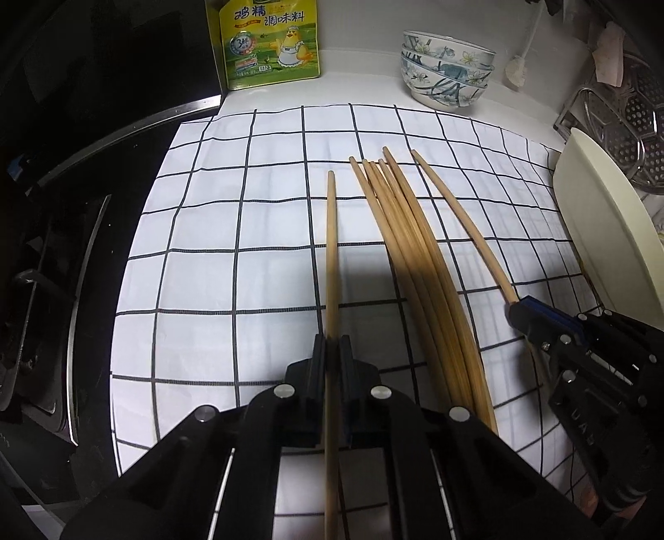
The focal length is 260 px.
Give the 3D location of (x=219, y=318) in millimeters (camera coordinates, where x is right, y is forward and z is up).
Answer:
(-62, 129, -22)

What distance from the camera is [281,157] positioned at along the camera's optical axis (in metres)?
0.183

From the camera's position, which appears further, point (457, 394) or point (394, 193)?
point (394, 193)

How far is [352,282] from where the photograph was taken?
146mm

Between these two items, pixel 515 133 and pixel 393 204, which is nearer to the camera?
pixel 393 204

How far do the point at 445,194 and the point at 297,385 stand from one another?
0.174 meters

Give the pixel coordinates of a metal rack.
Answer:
(623,125)

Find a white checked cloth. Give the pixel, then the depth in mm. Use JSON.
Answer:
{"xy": [249, 233], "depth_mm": 154}

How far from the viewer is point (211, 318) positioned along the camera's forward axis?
12.8cm

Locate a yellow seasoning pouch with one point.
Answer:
(270,42)

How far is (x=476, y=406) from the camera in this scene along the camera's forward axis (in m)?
0.113

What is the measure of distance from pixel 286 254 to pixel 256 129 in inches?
5.26

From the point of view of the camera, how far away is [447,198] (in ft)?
0.582

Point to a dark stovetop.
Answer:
(62, 249)

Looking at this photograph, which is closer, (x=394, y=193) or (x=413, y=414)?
(x=413, y=414)

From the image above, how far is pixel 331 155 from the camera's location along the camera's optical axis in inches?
7.41

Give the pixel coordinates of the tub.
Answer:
(602, 233)

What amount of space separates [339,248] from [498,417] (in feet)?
0.487

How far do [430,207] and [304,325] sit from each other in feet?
0.409

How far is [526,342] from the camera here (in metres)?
0.134

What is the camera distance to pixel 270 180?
17.3 cm

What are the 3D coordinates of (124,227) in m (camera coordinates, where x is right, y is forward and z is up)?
(-0.175, 0.159, 0.044)
